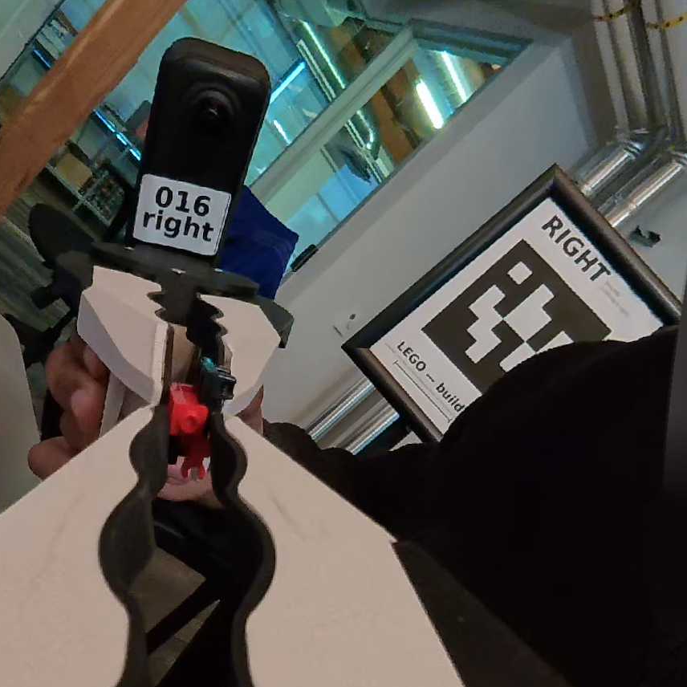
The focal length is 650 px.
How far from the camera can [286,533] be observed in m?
0.09

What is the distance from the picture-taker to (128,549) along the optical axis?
91mm

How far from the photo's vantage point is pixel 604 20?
2.96 meters

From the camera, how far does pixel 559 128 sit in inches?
134.10

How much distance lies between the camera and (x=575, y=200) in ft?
2.84

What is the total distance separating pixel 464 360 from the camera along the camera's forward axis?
854 mm

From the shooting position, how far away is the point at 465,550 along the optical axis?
319mm

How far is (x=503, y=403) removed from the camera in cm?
39.1
